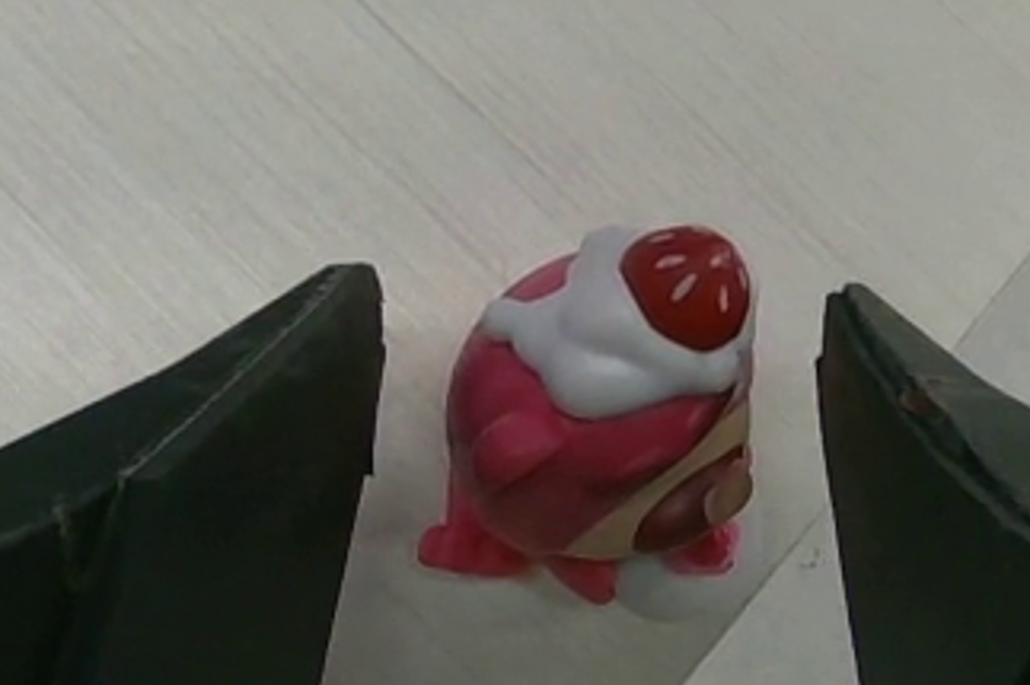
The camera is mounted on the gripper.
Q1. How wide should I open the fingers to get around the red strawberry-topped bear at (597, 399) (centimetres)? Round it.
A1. 3 centimetres

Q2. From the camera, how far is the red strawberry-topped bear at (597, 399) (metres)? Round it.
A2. 0.13 metres

